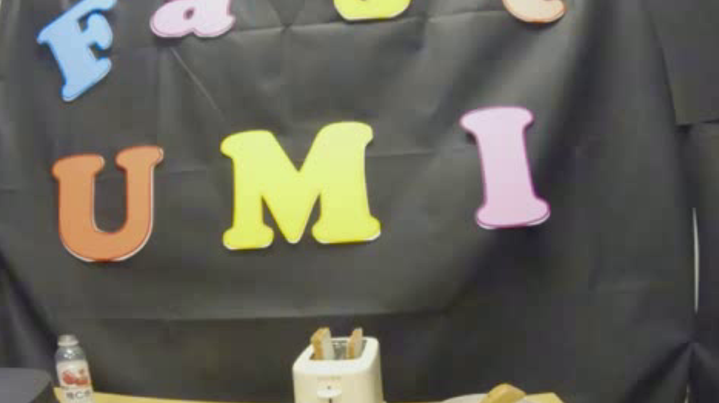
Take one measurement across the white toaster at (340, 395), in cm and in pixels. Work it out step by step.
Real size: about 13.9 cm
Opposite edges: (294, 399), (382, 392)
Size in pixels = sqrt((382 - 294)^2 + (399 - 392)^2) = 88 px
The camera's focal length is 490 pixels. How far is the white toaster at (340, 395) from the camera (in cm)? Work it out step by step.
Depth = focal length * real size / size in pixels = 490 * 13.9 / 88 = 77.4 cm
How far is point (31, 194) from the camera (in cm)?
116.5
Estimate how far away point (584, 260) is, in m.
1.026
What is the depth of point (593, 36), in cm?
103.5
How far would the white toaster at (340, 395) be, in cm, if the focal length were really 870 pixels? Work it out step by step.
Depth = focal length * real size / size in pixels = 870 * 13.9 / 88 = 137.4 cm
